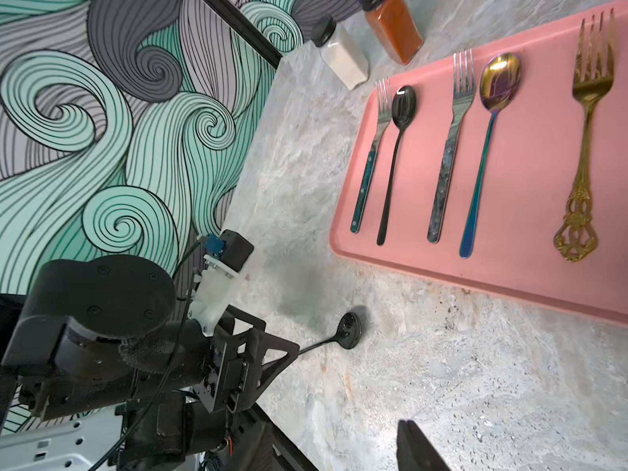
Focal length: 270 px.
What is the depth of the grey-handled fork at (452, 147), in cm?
29.2
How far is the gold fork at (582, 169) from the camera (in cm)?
21.8
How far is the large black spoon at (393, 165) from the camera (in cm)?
31.8
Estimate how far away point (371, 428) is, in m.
0.289
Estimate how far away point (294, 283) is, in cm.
40.6
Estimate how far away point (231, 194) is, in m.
0.734
